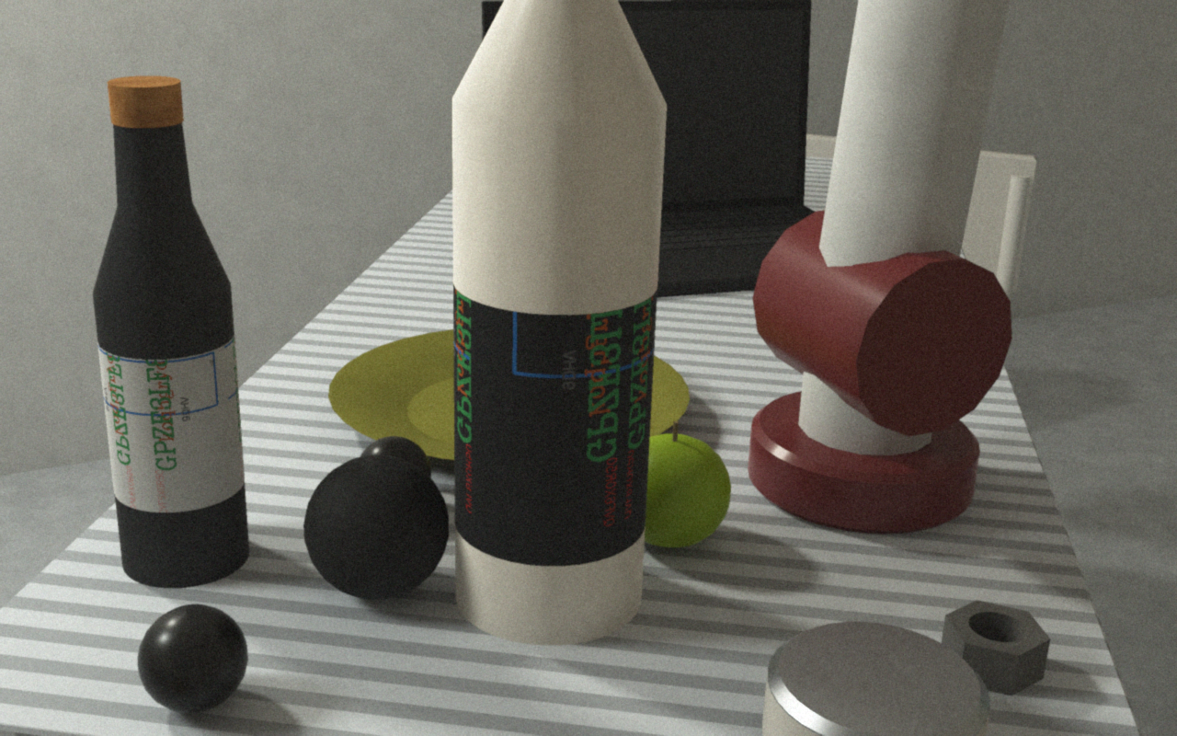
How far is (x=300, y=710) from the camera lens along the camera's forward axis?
0.54 meters

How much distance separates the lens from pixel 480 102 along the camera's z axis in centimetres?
52.2

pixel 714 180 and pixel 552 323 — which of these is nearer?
pixel 552 323

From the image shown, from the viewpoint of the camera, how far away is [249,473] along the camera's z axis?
745 millimetres

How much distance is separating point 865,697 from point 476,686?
6.41 inches

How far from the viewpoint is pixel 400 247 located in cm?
116.7

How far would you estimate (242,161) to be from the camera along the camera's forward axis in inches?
111.40

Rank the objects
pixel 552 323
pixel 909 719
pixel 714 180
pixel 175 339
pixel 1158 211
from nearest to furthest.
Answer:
pixel 909 719
pixel 552 323
pixel 175 339
pixel 714 180
pixel 1158 211

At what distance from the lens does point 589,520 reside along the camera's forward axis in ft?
1.89

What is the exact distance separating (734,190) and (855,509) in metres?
0.63

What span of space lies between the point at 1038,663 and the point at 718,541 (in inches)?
6.86

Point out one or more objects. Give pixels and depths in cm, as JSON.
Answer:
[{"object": "ball", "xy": [192, 659], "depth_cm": 51.9}, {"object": "bottle", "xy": [167, 357], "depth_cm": 58.8}]

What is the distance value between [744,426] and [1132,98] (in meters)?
3.51

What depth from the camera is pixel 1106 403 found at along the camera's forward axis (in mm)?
3398

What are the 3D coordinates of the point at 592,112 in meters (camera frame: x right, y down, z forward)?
(0.002, -0.098, 0.512)

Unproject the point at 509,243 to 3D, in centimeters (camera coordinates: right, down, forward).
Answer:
(-3.1, -4.9, 53.1)

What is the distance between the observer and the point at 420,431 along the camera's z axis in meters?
0.79

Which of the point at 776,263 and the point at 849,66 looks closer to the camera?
the point at 849,66
